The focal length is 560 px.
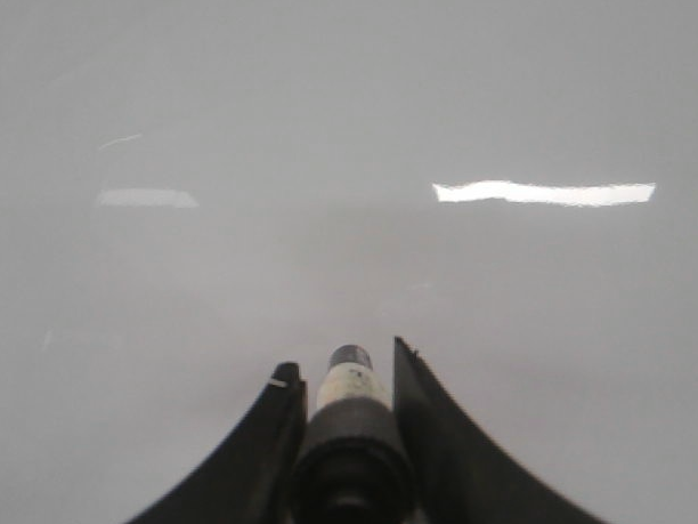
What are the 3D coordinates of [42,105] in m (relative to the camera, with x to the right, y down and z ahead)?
(-0.150, -0.076, 0.274)

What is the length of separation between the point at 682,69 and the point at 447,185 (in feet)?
0.334

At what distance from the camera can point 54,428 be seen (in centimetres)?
28.0

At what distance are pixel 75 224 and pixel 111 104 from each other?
2.38 inches

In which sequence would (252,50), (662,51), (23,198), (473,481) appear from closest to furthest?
(473,481)
(662,51)
(252,50)
(23,198)

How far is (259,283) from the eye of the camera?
259 mm

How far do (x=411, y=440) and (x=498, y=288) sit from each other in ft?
0.546

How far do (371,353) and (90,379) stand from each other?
0.139 m

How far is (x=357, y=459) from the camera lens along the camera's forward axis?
0.283 feet

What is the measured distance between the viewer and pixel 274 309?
10.15 inches

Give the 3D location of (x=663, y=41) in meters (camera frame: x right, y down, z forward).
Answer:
(0.126, -0.088, 0.227)

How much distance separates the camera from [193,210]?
0.263 m

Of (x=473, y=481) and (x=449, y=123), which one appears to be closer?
(x=473, y=481)

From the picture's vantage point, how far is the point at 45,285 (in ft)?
0.911

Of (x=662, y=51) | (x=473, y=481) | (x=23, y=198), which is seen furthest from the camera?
(x=23, y=198)

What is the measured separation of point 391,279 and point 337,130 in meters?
0.071

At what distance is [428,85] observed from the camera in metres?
0.243

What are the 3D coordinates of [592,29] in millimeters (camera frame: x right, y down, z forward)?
(100, -96, 232)

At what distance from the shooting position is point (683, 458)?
0.746 feet

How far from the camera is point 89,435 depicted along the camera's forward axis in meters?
0.277

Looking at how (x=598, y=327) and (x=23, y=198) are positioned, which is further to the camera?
(x=23, y=198)

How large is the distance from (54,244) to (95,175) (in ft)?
0.132

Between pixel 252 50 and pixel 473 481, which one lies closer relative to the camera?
pixel 473 481
